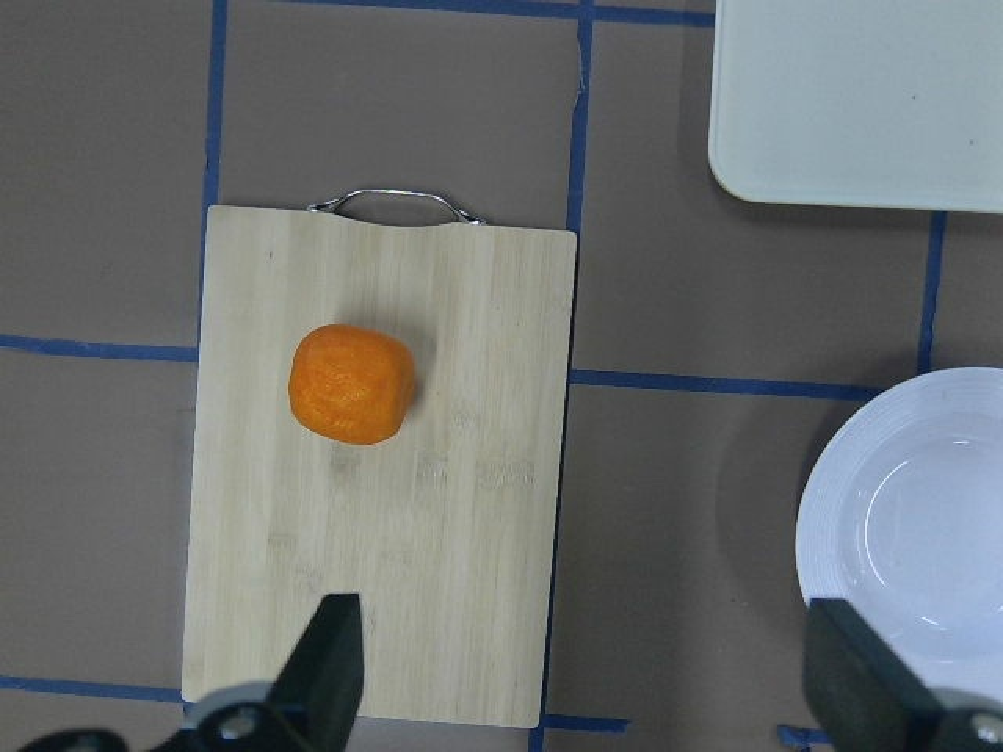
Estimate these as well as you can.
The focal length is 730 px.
Which way the orange located at (353, 375) moves to reach the white round plate located at (900, 517), left or right in the image: right.
Moving the bamboo cutting board located at (430, 524) over to the white round plate located at (900, 517) requires a horizontal shift in the frame to the right.
The way the orange located at (353, 375) must go, vertically in the frame, to land at the white round plate located at (900, 517) is down.
In image terms, the vertical direction the bamboo cutting board located at (430, 524) must move to reach the orange located at (353, 375) is up.
